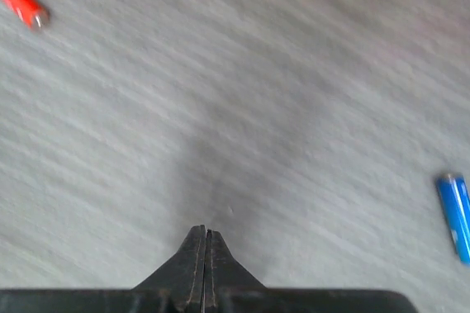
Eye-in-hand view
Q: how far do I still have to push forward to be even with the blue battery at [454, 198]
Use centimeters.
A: approximately 1.1 centimeters
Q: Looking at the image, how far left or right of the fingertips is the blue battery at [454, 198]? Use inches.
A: right 4.4 inches
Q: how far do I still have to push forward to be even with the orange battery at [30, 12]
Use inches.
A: approximately 2.7 inches
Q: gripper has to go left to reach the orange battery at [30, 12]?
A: yes
